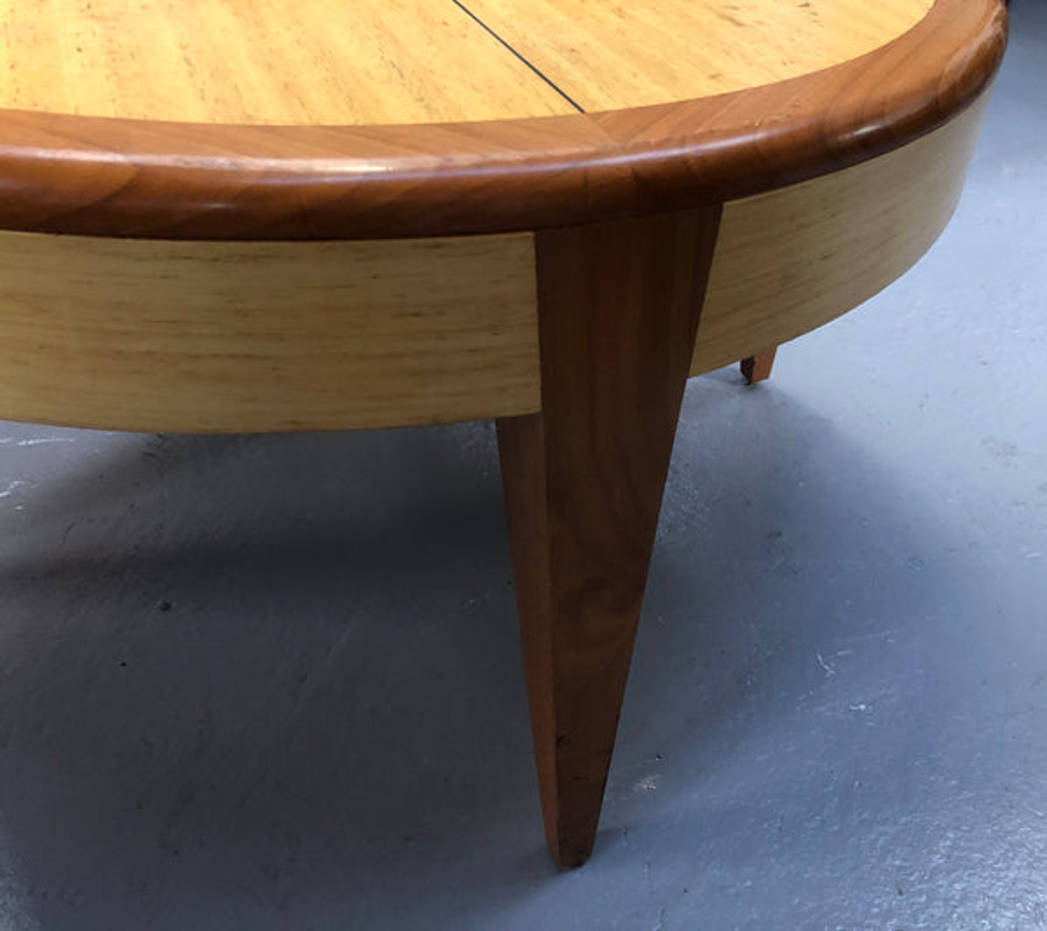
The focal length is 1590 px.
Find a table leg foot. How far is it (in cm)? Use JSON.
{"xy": [597, 487], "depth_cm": 92.0}
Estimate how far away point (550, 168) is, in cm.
76.9
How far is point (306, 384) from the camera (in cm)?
80.8
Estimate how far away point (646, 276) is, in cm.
81.2
